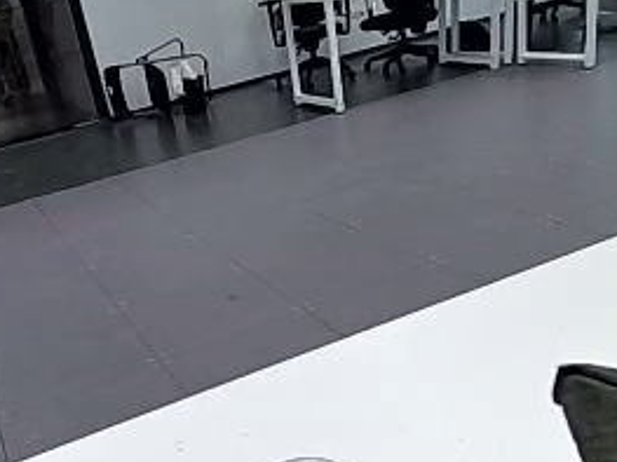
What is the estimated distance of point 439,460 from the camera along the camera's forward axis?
1.354ft

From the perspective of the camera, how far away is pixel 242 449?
0.450 meters

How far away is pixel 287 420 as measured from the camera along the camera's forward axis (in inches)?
18.71

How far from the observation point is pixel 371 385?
1.663 ft

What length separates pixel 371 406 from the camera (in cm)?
47.9

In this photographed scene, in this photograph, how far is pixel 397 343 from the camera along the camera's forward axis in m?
0.561

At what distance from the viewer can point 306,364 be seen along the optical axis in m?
0.554

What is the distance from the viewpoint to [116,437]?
1.591ft

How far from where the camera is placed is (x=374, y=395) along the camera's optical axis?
495 mm

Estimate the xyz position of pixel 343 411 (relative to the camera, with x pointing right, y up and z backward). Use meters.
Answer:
(0.025, -0.124, -0.480)
